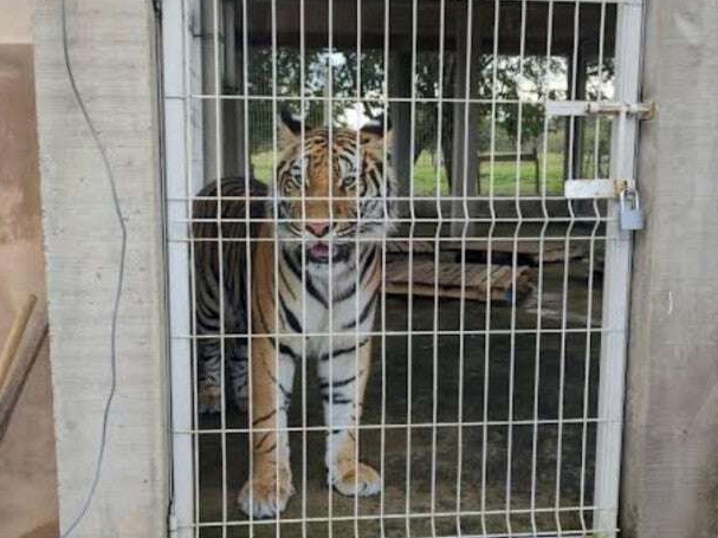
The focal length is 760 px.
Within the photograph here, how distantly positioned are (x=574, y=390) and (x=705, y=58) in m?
2.35

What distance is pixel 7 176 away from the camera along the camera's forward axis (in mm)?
2395

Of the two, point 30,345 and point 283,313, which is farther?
point 283,313

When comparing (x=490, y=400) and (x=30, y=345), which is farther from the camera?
(x=490, y=400)

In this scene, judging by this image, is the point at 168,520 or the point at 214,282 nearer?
the point at 168,520

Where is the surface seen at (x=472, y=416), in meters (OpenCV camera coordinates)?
(0.59, 0.76, 3.93)

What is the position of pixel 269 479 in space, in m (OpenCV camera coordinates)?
(-0.34, 0.79, 2.85)

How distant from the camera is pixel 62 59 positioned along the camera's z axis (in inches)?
84.9

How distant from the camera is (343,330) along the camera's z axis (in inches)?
121

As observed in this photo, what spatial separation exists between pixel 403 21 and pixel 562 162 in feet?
8.59

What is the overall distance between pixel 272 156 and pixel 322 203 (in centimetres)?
32

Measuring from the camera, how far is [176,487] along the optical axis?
245 cm

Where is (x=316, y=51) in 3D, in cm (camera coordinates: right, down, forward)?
(-53, -273, 949)

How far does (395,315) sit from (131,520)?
4.15m

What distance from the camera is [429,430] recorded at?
12.2 ft

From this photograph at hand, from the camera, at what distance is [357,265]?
2.96 metres

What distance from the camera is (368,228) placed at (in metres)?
3.04

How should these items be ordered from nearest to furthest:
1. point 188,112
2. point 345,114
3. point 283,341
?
point 188,112, point 283,341, point 345,114

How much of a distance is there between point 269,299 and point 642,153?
4.90ft

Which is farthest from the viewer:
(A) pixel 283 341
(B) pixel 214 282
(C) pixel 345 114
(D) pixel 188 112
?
(C) pixel 345 114

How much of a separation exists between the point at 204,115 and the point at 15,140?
103cm

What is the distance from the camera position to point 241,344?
3939mm

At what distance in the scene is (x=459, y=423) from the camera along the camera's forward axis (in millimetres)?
2483
